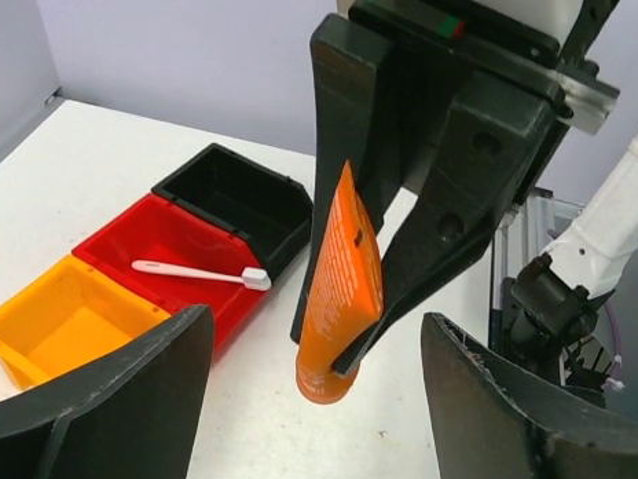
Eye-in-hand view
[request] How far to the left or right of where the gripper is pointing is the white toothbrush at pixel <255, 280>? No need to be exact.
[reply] left 8 centimeters
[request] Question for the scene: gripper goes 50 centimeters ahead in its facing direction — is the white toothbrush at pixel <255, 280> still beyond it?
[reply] no
